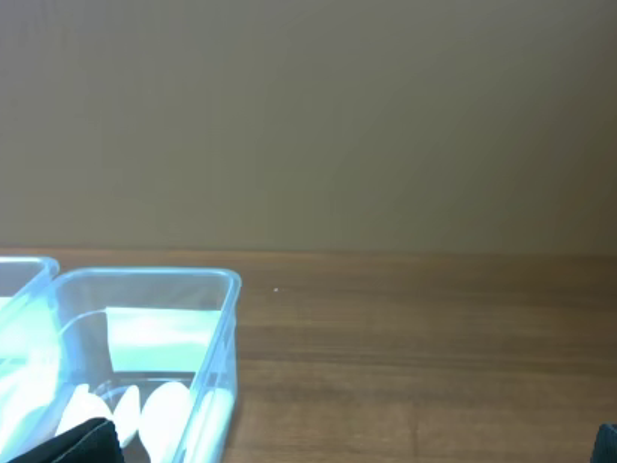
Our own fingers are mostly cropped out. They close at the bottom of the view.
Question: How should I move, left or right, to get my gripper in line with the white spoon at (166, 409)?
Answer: left

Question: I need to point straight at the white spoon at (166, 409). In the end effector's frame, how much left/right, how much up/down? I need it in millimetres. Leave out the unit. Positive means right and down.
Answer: -136, 164

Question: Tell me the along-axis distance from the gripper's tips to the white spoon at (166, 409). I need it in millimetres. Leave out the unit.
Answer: 197

